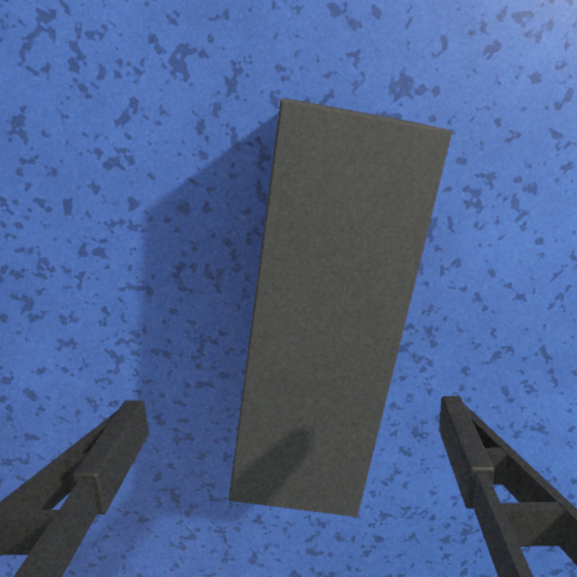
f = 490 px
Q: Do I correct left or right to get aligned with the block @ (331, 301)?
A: Confirmed: right.
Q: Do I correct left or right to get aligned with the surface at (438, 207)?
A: Confirmed: right.
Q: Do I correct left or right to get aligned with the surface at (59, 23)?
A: Confirmed: left.
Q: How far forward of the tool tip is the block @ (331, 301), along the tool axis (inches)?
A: About 1.7 in, forward only.
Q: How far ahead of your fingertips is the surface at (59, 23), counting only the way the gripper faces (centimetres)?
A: Roughly 11.8 cm ahead of the tips.
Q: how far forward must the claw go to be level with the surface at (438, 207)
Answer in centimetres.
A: That'd be 11.9 cm.
